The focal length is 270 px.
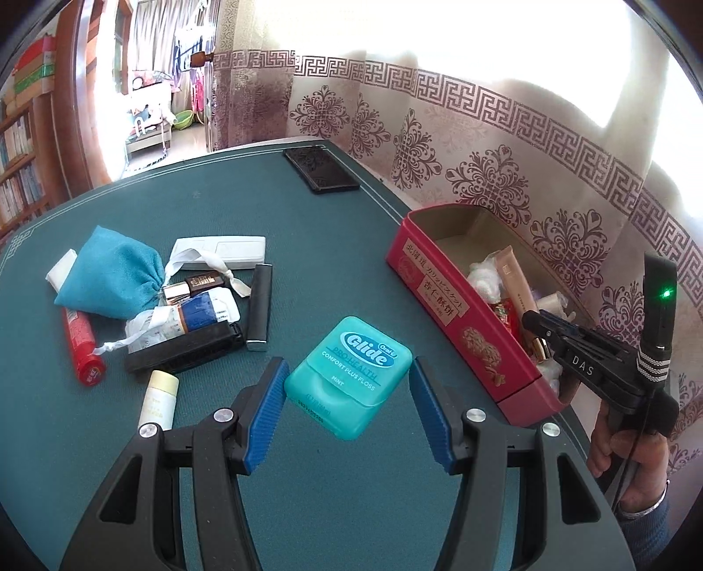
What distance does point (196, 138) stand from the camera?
2.673 meters

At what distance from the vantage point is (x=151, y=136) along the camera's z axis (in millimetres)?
2065

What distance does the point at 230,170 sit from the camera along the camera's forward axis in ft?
1.242

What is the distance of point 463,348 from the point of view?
22.7 cm

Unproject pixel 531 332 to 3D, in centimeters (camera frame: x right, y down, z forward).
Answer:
(17.8, 3.7, 21.6)

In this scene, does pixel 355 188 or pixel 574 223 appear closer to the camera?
pixel 574 223

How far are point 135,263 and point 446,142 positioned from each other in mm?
398

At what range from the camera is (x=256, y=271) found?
23.5cm

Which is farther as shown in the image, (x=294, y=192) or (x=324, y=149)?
(x=324, y=149)

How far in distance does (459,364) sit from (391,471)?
118 mm

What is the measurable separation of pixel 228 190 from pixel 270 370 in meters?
0.329

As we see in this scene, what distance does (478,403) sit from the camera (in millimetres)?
206

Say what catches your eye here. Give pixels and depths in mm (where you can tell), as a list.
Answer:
- red tube (81, 346)
- teal plastic dental floss case (349, 377): 106 mm
- black case (184, 346): 169 mm
- green felt-topped table (307, 246): 294 mm
- blue cloth drawstring pouch (111, 276)

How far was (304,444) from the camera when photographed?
16.7cm

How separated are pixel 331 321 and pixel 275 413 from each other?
0.483 ft

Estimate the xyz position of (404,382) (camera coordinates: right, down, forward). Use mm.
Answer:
(47, 73, 211)

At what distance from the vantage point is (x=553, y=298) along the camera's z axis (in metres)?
0.216

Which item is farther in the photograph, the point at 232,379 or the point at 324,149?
the point at 324,149
